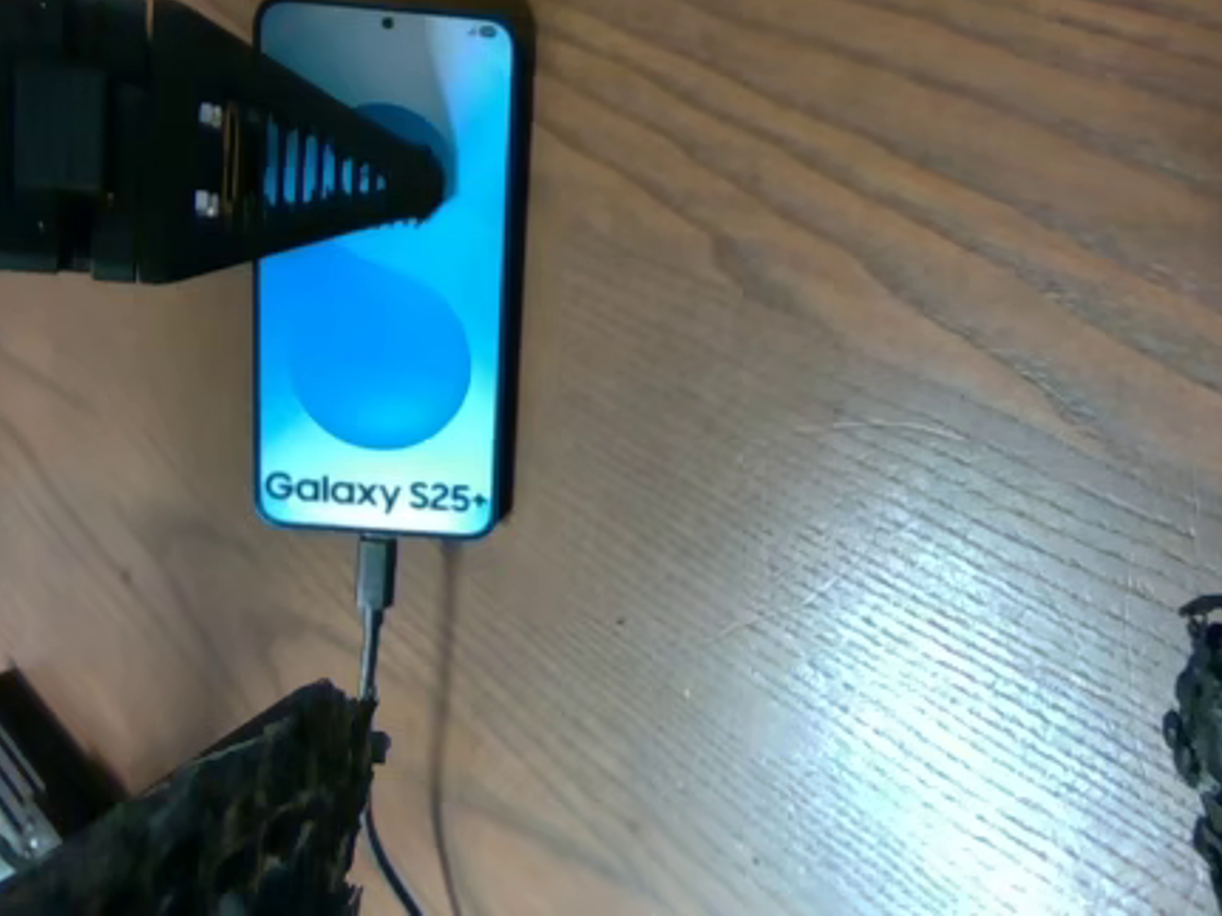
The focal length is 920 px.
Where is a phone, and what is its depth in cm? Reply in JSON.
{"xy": [392, 302], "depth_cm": 27.3}
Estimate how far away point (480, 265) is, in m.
0.271
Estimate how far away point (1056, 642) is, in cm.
20.2
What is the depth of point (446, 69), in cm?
26.1
